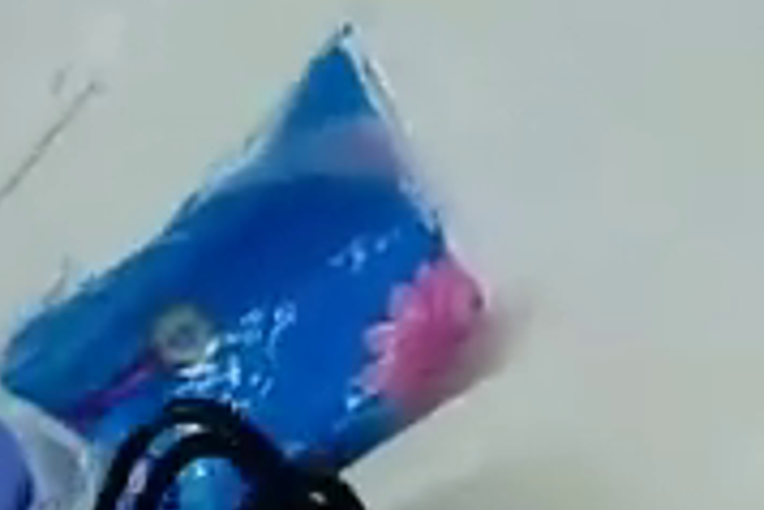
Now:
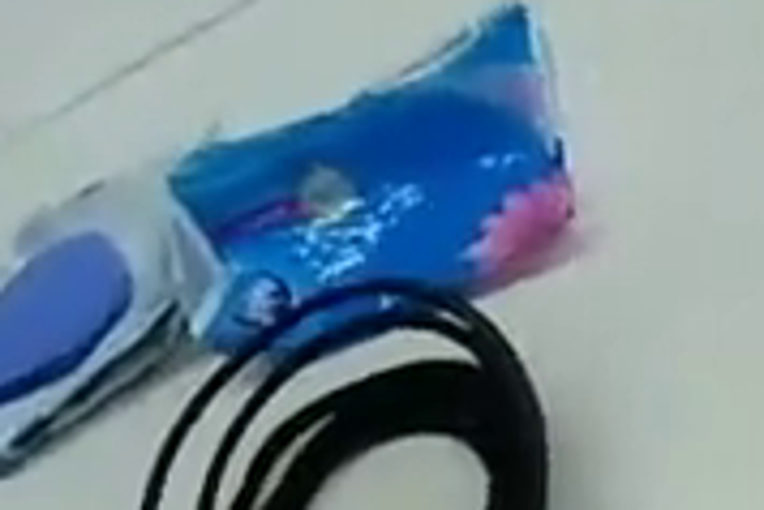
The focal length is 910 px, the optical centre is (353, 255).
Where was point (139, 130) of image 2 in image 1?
[9, 283]
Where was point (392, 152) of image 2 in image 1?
[244, 267]
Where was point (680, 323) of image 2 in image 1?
[656, 435]
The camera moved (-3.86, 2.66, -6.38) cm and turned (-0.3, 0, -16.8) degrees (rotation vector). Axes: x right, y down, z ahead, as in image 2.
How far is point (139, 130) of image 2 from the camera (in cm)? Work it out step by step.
In image 1: (9, 283)
Lens distortion: too large to triangulate
Depth ≈ 45.5 cm
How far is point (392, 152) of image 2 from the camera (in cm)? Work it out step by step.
In image 1: (244, 267)
Lens distortion: small
With the camera's turn undone = (244, 267) rotated by (0.3, 0, 16.8) degrees = (246, 230)
Parallax in x = 246 - 392 = -146 px
Pixels from centre = 246 - 353 = -107 px
Depth = (focal length × move right - pixels from centre × move ahead) / parallax = (910 × (-3.86) - (-107) × (-6.38)) / (-146) = (-3512.6 - 682.66) / (-146) = -4195.26 / (-146) = 28.7 cm
